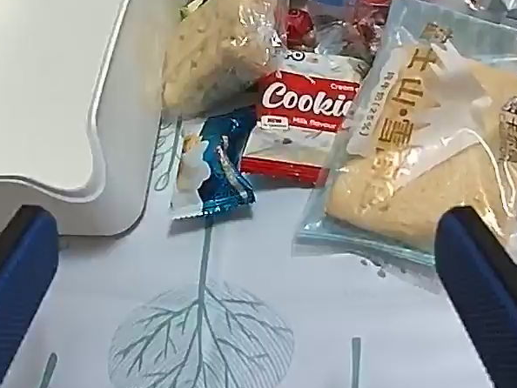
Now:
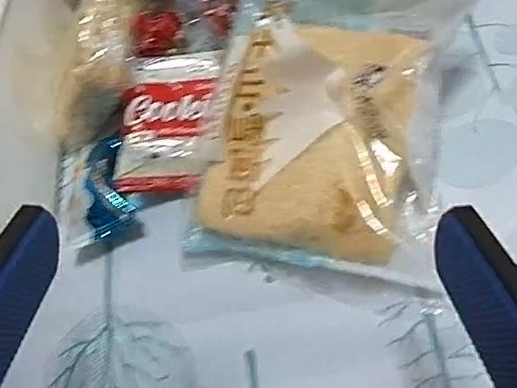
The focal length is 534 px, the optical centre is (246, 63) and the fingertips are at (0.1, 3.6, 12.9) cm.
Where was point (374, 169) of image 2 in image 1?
[504, 187]
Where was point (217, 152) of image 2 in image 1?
[363, 148]
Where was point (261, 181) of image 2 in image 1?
[399, 182]
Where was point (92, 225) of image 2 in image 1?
[203, 198]
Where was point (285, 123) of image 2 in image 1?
[428, 134]
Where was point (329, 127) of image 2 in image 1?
[468, 144]
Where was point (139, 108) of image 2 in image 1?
[277, 93]
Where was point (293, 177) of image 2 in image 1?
[429, 184]
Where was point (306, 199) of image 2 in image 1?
[438, 205]
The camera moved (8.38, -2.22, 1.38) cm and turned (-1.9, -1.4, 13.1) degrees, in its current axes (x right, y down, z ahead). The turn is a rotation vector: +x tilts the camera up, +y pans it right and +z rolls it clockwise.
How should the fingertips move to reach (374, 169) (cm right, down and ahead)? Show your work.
In image 1: (504, 187)
Lens distortion: too large to triangulate
Estimated depth ≈ 21.1 cm
Right of the camera ≈ 5.2 cm
Down from the camera ≈ 4.3 cm
Offset = (right, down, depth) - fingertips = (5.2, 4.3, 21.1) - (0.1, 3.6, 12.9) = (5.1, 0.7, 8.2) cm
Is that point where the fingertips would close? no
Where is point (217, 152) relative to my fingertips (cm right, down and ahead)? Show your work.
In image 1: (363, 148)
Lens distortion: small
Without the rotation = (363, 148) rotated by (1.9, 1.4, -13.1) degrees = (390, 100)
Disparity in x = 390 - 217 = 173 px
Pixels from centre = 390 - 246 = 144 px
Depth = (focal length × move right - pixels from centre × move ahead) / disparity = (534 × 8.38 - 144 × 1.38) / 173 = (4474.92 - 198.72) / 173 = 4276.2 / 173 = 24.7 cm
Right of the camera = (x - centre x) × depth / focal length = (217 - 246) × 24.7 / 534 = -1.3 cm
Down from the camera = (y - centre y) × depth / focal length = (152 - 63) × 24.7 / 534 = 4.1 cm
Offset = (right, down, depth) - fingertips = (-1.3, 4.1, 24.7) - (0.1, 3.6, 12.9) = (-1.4, 0.5, 11.8) cm
Is that point where the fingertips would close? no
